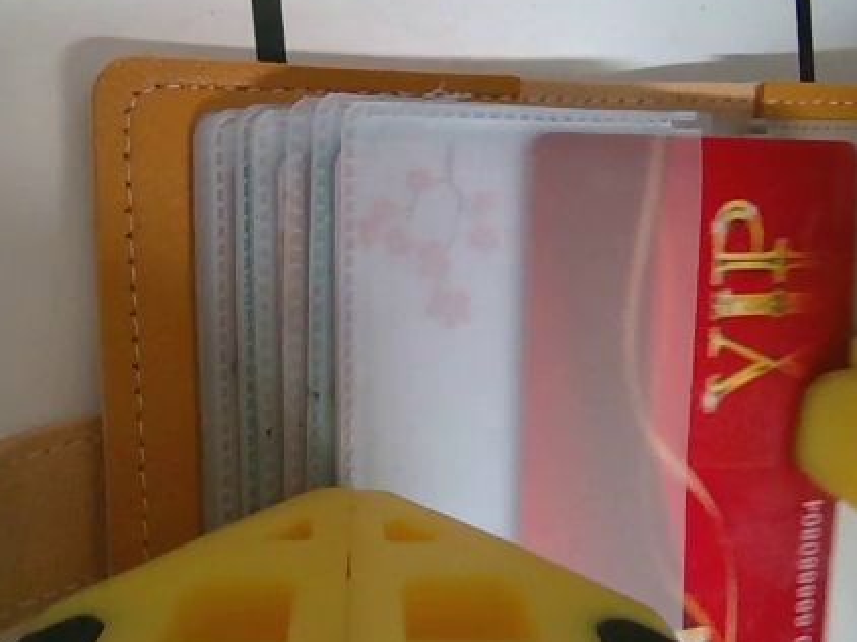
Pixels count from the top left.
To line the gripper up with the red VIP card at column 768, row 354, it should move 6 centimetres to the right and 1 centimetre up.
